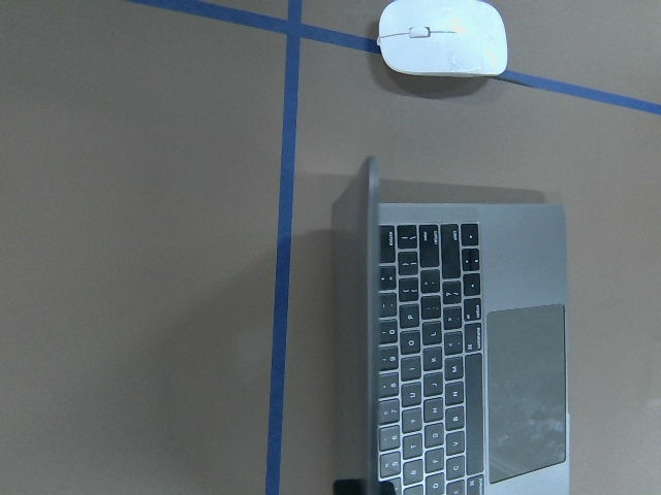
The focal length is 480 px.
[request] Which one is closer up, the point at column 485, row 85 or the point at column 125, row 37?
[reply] point at column 125, row 37
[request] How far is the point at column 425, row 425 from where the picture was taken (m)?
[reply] 0.319
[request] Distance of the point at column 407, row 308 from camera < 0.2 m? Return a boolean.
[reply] False
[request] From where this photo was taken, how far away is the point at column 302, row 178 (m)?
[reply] 0.340
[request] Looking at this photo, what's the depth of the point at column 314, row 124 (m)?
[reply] 0.345
